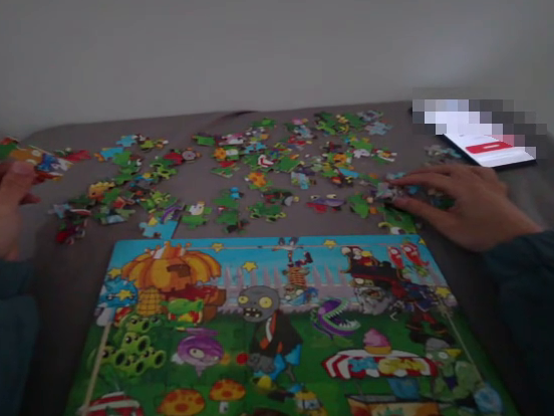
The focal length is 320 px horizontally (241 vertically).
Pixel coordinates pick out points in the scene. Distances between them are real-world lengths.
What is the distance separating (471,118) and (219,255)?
0.40 m

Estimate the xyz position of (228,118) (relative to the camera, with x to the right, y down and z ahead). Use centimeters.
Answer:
(-7.0, -17.2, 44.6)

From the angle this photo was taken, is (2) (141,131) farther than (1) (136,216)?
Yes

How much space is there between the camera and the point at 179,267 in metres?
0.29

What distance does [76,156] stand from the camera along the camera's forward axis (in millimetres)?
371

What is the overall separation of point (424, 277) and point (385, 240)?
52 millimetres

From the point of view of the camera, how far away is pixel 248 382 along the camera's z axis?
24.1 centimetres

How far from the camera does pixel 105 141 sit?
39.7cm

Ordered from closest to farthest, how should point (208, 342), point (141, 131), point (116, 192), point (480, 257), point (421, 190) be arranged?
1. point (208, 342)
2. point (480, 257)
3. point (116, 192)
4. point (421, 190)
5. point (141, 131)

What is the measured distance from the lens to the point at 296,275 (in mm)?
302

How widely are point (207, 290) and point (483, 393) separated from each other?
8.45 inches

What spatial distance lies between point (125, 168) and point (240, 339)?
27.4cm

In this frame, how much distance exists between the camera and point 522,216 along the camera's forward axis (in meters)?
0.30

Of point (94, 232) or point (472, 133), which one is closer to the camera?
point (94, 232)

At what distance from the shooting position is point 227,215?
339 millimetres

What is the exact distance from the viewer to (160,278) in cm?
28.5

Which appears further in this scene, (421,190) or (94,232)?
(421,190)

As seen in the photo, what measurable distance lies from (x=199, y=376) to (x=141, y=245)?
151 millimetres

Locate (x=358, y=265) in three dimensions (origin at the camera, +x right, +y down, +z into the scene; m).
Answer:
(0.073, 0.070, 0.315)

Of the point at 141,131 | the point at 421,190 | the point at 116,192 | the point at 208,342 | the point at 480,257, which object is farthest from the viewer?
the point at 141,131

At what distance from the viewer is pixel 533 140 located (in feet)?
1.35

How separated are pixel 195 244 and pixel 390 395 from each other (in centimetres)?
21.1

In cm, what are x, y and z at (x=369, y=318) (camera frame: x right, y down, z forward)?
(7.3, 11.8, 28.2)
